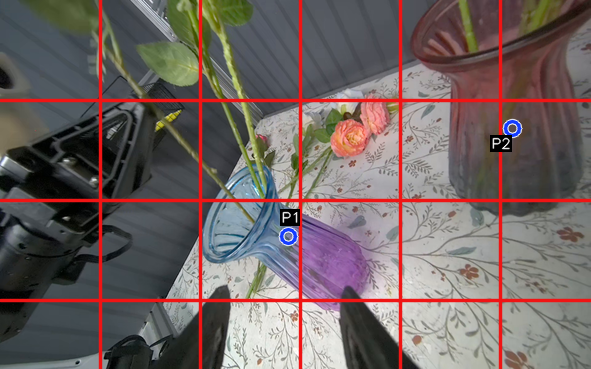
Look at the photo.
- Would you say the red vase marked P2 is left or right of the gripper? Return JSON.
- {"result": "right"}
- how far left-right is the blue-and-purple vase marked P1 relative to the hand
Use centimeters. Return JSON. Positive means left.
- {"left_cm": -0.6}
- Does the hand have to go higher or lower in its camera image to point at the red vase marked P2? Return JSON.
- {"result": "up"}
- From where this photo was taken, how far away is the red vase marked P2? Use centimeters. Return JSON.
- {"result_cm": 16.3}
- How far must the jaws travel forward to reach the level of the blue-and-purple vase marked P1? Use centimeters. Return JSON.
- {"result_cm": 10.8}
